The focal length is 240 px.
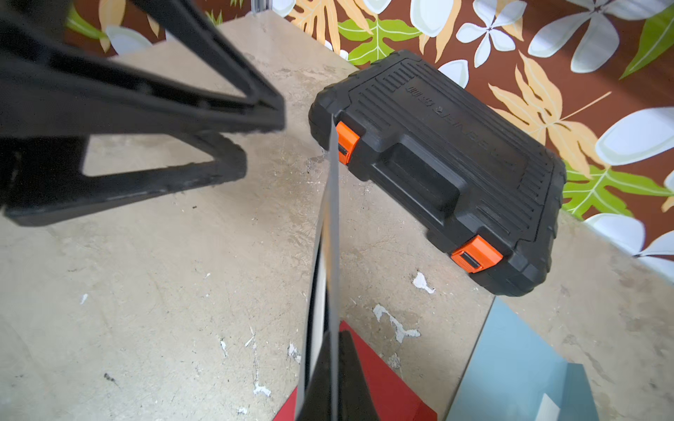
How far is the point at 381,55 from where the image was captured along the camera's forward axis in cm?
52.2

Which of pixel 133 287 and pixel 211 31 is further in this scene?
pixel 133 287

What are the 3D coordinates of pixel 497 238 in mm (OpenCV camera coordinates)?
(192, 32, 279)

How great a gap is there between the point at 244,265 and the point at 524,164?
0.43 m

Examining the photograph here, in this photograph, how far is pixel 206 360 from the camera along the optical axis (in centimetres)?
22.0

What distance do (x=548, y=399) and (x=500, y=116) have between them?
0.40 m

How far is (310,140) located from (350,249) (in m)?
0.18

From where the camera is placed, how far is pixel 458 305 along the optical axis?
31.1cm

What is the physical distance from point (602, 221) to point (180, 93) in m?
0.72

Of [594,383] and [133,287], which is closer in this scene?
[133,287]

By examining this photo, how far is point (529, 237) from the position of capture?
29.0 cm

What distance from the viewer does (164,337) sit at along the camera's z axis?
0.22m

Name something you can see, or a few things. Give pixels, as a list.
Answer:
- grey envelope [330, 204]

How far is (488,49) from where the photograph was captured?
419mm

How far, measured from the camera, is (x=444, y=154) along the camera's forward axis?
0.33 metres

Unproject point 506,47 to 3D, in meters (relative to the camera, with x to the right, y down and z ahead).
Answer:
(0.293, -0.260, 0.405)

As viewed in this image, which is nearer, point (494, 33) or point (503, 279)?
point (503, 279)

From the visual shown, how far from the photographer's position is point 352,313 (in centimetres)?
27.2
